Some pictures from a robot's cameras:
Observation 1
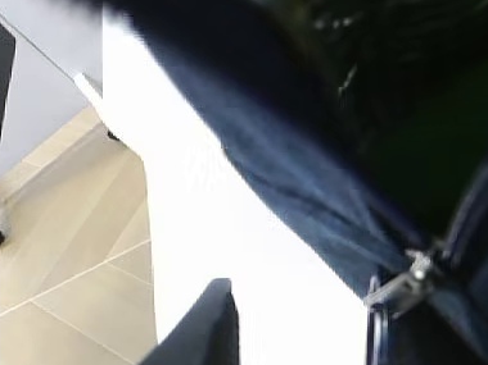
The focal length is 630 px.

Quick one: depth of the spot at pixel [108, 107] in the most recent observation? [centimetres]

37.7

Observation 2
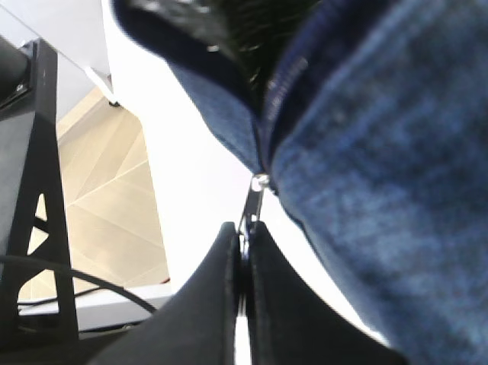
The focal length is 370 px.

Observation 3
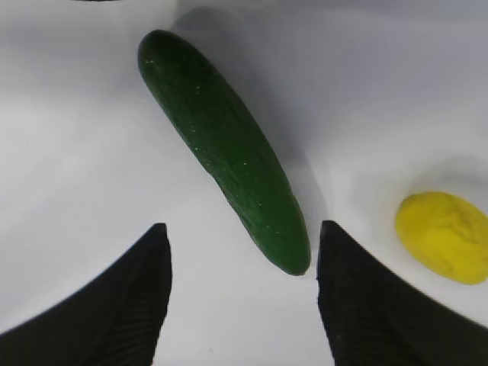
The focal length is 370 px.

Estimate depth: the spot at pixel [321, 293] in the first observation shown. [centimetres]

22.8

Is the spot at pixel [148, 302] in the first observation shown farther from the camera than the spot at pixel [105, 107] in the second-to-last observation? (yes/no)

No

